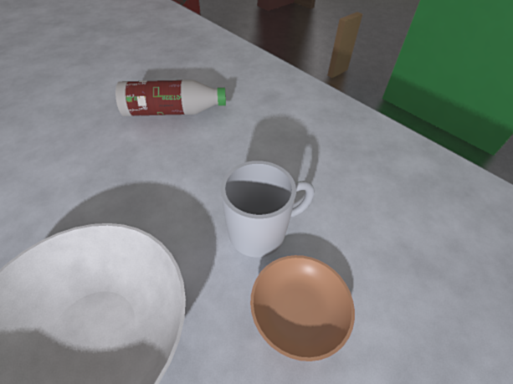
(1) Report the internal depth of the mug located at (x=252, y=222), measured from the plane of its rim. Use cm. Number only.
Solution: 8.1
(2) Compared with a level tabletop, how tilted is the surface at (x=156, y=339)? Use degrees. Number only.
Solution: 38
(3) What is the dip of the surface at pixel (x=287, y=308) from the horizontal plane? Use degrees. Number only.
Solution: 0
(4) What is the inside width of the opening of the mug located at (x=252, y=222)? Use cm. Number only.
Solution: 6.8
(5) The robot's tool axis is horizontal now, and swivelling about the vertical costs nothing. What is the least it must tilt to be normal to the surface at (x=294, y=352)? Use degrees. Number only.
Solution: 41
